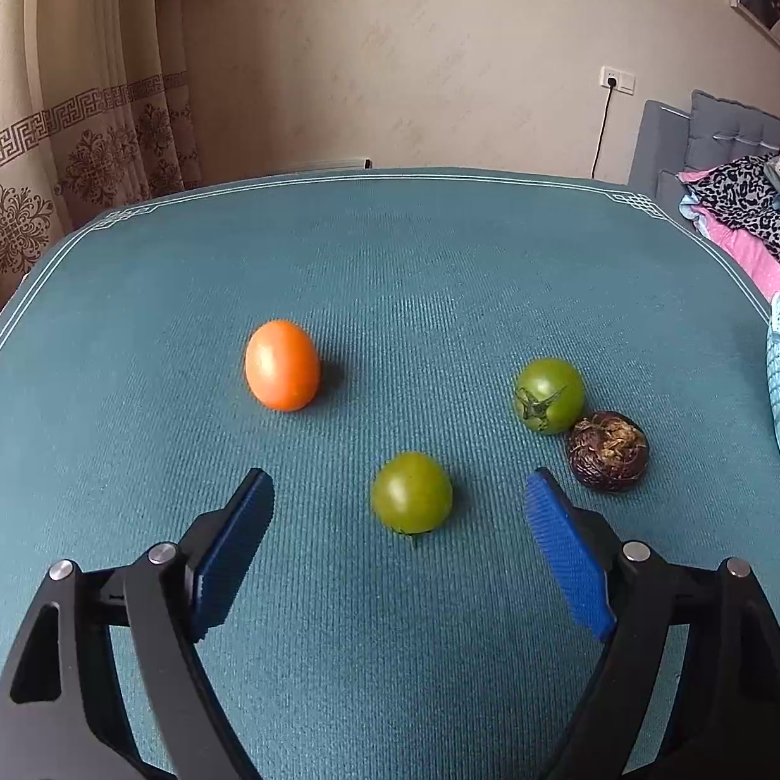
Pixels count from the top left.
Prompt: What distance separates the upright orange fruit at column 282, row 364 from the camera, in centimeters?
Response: Somewhere near 16.3 centimeters.

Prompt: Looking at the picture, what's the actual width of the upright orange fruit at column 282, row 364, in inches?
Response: Around 1.4 inches across.

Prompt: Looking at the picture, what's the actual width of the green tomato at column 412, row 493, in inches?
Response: Probably around 1.2 inches.

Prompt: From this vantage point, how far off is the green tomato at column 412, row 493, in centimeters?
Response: Maybe 12.9 centimeters.

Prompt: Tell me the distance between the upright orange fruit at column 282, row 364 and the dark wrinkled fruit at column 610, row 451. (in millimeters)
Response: About 144 millimeters apart.

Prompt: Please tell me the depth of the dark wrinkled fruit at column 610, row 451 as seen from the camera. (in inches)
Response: 5.6 inches from the camera.

